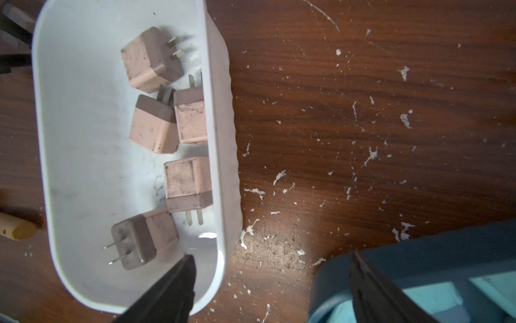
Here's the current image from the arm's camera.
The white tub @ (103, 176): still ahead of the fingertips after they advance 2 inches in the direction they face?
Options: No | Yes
Yes
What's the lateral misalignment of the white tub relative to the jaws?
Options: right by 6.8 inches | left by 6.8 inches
left by 6.8 inches
